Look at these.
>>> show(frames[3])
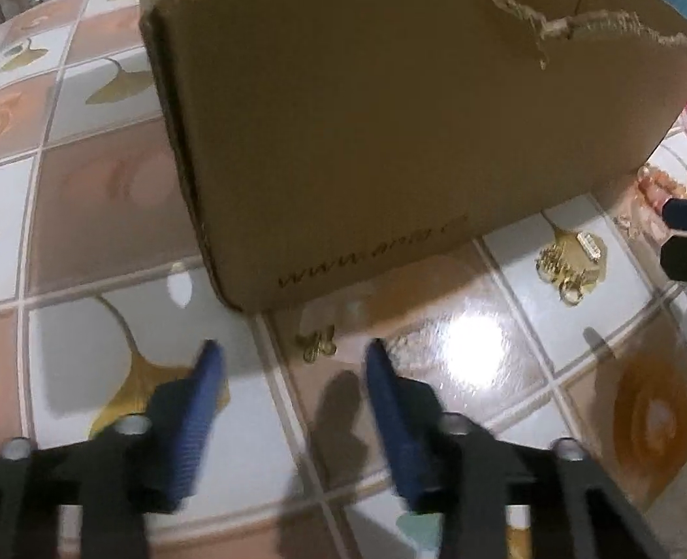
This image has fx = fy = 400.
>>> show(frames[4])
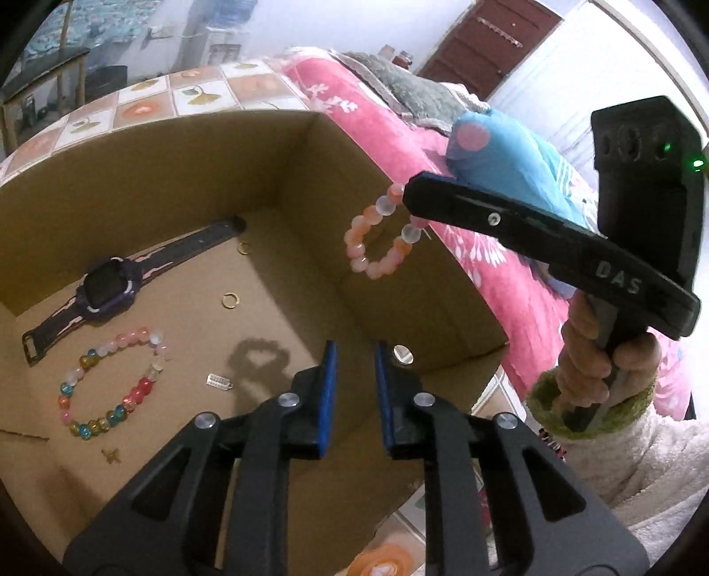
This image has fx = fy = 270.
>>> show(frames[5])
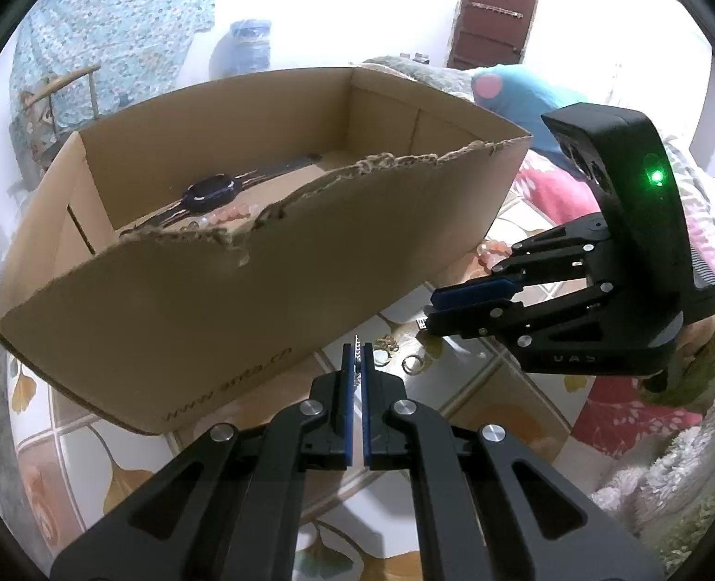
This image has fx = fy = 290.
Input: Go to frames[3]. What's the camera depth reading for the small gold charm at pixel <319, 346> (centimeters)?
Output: 14.0
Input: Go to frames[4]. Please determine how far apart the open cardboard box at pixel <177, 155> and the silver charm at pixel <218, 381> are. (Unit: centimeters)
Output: 14.8
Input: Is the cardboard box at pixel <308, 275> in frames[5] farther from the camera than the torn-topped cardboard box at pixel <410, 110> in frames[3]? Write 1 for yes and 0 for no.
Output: 1
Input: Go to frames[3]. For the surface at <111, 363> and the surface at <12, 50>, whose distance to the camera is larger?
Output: surface at <12, 50>
